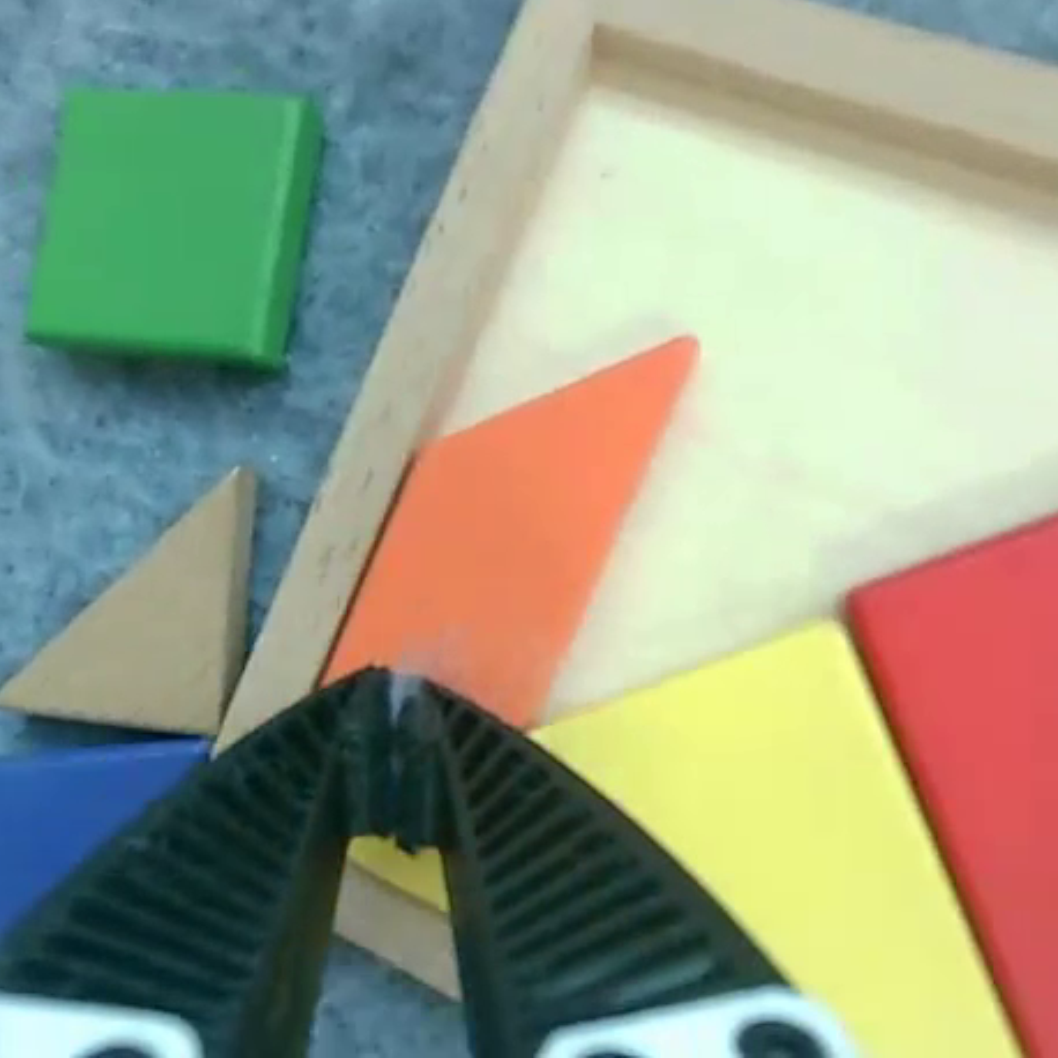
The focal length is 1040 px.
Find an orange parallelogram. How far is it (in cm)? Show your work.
Position in the image: (523, 530)
Endpoints: (409, 468), (608, 555)
Span in the image = sqrt((608 - 409)^2 + (555 - 468)^2) = 217 px
Real span ≈ 2.6 cm
Distance from the camera = focal length * real span / span in the image = 1040 * 2.6 / 217 = 12.5 cm
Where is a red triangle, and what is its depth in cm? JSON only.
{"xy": [1038, 735], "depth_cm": 10.8}
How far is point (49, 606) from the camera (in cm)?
14.6
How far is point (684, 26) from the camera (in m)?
0.12
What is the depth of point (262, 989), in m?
0.08
